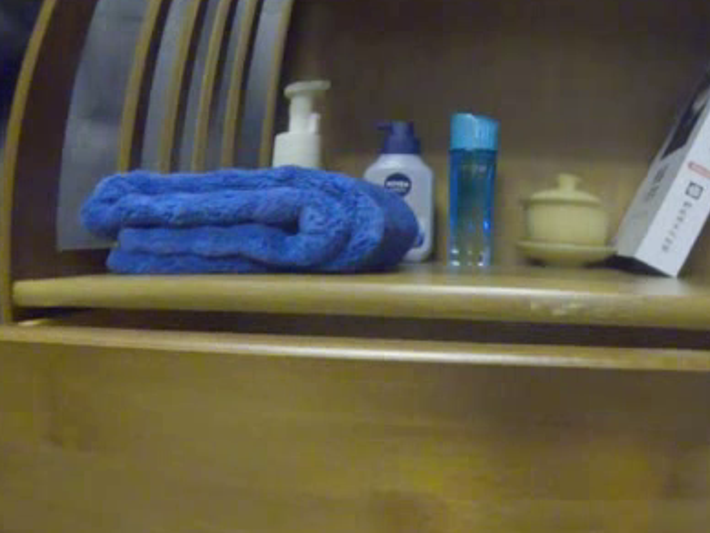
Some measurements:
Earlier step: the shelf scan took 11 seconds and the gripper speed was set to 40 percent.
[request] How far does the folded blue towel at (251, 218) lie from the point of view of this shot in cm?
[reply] around 30.0 centimeters
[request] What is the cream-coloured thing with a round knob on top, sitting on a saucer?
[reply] A lidded cup or small pot
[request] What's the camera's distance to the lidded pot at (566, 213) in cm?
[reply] around 43.5 centimeters
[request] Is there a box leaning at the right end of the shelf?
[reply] Yes, there is.
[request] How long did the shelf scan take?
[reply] 11 seconds
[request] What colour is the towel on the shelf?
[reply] The towel is blue.
